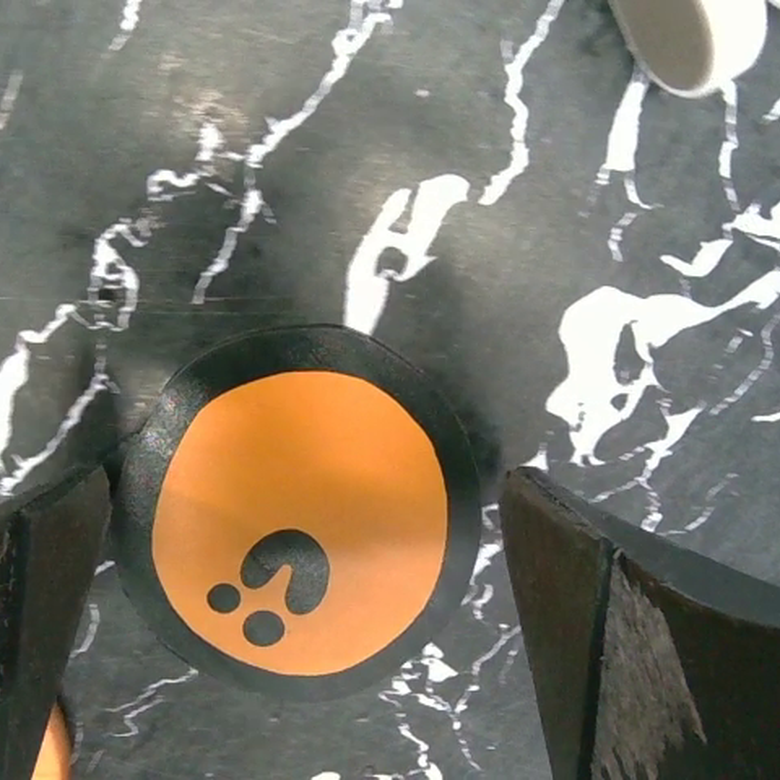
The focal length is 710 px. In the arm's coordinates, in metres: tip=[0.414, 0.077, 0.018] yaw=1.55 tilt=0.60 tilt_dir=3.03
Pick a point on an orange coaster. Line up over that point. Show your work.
Orange coaster: at (293, 527)
Spot straight below the gripper: (299, 479)
Error right in the image ≈ -0.001 m
Error up in the image ≈ -0.011 m
Image right, in the arm's axes = (cos(yaw), sin(yaw)) = (cos(1.55), sin(1.55)) = (0.021, 1.000)
Image up, in the arm's axes = (-sin(yaw), cos(yaw)) = (-1.000, 0.021)
Move = error right × image right + error up × image up = -0.001 × (0.021, 1.000) + (-0.011) × (-1.000, 0.021) = (0.011, -0.001) m
New position = tip + move = (0.414, 0.077) + (0.011, -0.001) = (0.425, 0.076) m
Length of the move = √(0.011² + (-0.001)²) = 0.011 m
Lined up already (within 0.02 m)? 0.011 < 0.02, so yes
